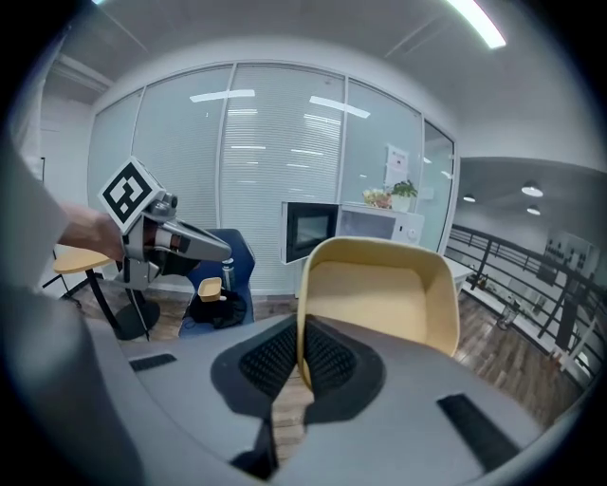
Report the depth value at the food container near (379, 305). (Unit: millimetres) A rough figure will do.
about 139 millimetres
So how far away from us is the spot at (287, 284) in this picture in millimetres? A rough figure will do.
about 1463 millimetres
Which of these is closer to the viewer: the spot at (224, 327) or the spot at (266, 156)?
the spot at (224, 327)
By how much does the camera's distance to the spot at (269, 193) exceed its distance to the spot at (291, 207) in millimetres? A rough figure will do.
about 668 millimetres
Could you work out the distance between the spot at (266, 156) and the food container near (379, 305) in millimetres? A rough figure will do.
about 1283 millimetres
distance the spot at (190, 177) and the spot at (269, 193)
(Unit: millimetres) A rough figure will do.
about 724 millimetres
